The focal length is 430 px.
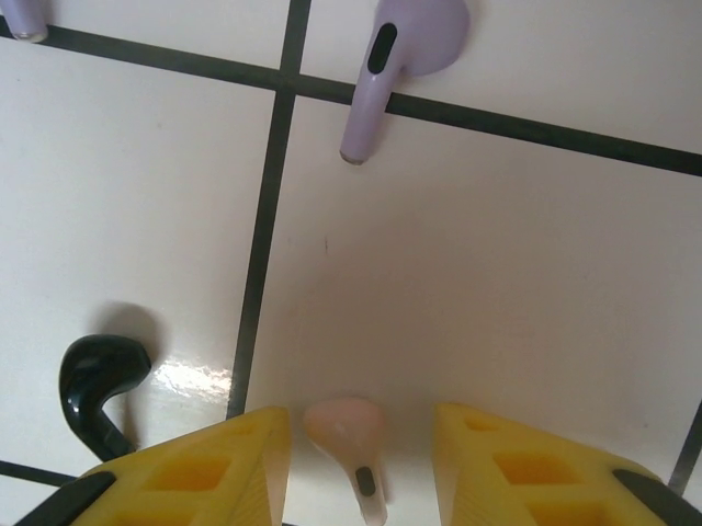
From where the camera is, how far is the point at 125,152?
8.8 centimetres

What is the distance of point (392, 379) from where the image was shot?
0.309 ft

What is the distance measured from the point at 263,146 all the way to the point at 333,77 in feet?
0.062

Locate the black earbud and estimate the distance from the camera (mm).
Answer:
(98, 379), 88 mm

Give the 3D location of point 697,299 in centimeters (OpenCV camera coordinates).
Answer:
(7.0, 0.7, 8.7)

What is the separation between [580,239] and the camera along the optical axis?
0.086m

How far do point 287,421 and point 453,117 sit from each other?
7.0 centimetres

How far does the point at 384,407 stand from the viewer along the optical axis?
0.313 ft

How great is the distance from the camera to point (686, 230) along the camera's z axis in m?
0.084

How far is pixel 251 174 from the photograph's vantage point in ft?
0.286

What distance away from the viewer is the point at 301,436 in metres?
0.098

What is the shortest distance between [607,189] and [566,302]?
0.024 meters

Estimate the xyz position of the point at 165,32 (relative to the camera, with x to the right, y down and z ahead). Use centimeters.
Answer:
(-3.6, -4.5, 8.3)

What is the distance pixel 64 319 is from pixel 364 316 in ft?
0.220

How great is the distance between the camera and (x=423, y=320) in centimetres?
9.1
